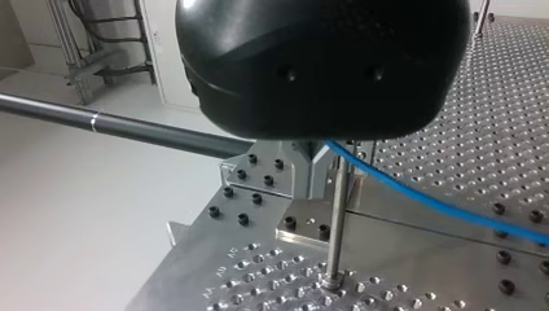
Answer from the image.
- the point at <149, 117> depth beyond the point at <92, 285>: 742 millimetres.
- the thin post near <337, 220> camera depth: 261 millimetres.
- depth of the point at <4, 292>: 1153 millimetres.
- depth reading for the point at <264, 290>: 293 millimetres.
- camera depth of the point at <70, 18>: 1946 millimetres.
